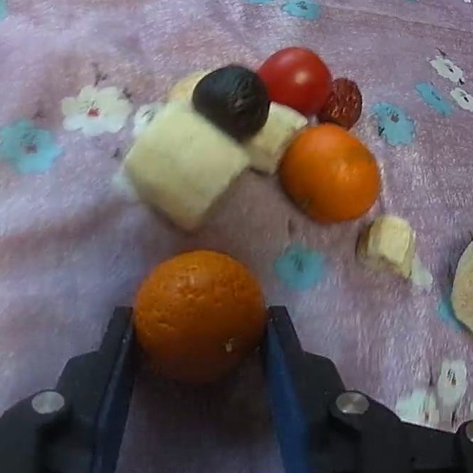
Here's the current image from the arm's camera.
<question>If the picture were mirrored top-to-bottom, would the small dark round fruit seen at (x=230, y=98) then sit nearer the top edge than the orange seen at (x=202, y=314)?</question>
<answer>No</answer>
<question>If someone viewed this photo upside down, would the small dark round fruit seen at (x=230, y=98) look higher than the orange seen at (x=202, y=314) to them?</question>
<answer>No</answer>
